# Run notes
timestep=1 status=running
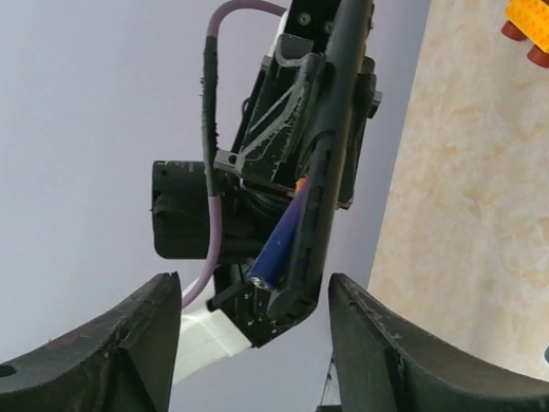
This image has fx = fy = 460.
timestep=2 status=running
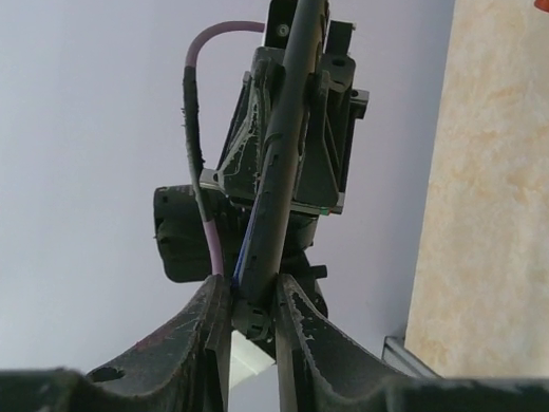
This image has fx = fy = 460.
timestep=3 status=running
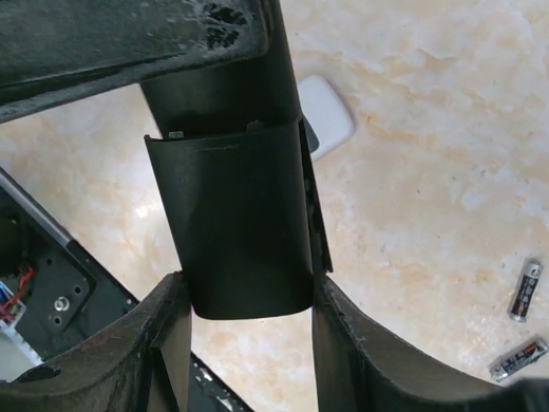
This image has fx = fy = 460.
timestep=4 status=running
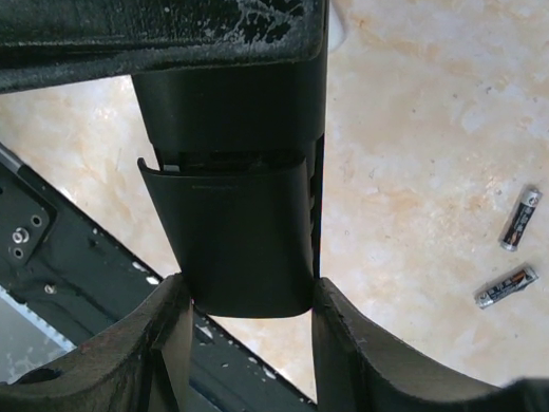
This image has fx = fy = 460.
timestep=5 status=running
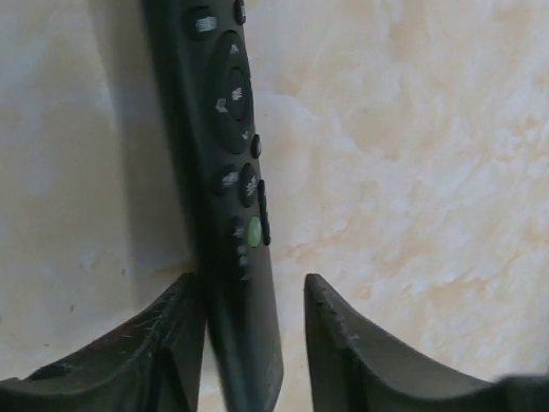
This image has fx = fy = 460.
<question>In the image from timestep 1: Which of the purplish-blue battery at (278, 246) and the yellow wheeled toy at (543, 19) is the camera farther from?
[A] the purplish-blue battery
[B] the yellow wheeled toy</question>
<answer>B</answer>
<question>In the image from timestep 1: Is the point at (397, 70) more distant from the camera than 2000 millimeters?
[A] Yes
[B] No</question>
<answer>B</answer>
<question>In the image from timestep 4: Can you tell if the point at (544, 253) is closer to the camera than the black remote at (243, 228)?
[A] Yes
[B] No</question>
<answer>B</answer>
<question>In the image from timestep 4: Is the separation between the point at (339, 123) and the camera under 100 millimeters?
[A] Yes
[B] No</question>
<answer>B</answer>
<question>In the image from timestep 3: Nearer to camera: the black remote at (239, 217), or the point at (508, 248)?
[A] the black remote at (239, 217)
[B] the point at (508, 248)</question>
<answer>A</answer>
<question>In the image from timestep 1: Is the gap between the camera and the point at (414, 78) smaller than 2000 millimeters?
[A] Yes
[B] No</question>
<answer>A</answer>
